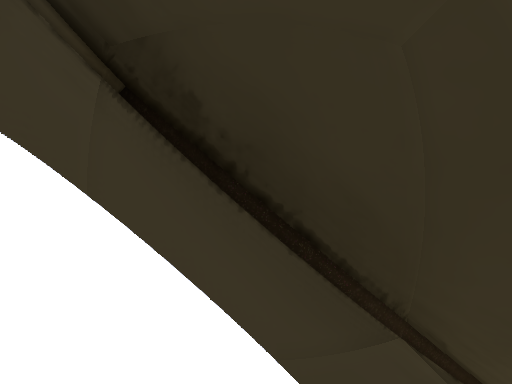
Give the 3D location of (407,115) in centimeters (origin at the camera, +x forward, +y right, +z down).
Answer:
(9.0, 8.1, -4.1)

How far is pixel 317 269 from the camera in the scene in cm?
109.9

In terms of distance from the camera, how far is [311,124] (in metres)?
0.177

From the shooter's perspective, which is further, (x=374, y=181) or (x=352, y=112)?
(x=374, y=181)

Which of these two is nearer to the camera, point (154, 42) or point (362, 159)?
point (362, 159)

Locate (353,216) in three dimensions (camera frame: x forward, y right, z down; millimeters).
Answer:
(287, 140, 35)

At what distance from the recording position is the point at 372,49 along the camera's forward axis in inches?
2.93

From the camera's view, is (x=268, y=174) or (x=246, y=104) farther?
(x=268, y=174)

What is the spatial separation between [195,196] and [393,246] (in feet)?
0.946

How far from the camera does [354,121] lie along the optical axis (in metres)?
0.131

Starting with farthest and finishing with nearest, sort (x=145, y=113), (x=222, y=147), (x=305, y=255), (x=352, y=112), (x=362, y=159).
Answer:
(x=145, y=113) → (x=305, y=255) → (x=222, y=147) → (x=362, y=159) → (x=352, y=112)

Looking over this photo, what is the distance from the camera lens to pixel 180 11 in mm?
140

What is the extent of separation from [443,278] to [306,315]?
11.40 inches

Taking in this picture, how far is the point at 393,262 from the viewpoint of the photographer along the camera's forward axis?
0.998 ft

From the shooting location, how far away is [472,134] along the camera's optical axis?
0.061 m

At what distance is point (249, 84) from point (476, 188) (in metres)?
0.203

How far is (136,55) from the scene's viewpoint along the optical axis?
15.08 inches

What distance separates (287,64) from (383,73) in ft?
0.228

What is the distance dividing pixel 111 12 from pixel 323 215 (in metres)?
0.572

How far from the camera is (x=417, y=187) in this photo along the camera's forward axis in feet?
0.417

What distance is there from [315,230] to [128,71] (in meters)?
0.957

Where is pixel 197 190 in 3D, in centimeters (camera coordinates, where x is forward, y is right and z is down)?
(9.6, -2.7, -0.1)

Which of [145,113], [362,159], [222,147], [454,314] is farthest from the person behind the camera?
[145,113]
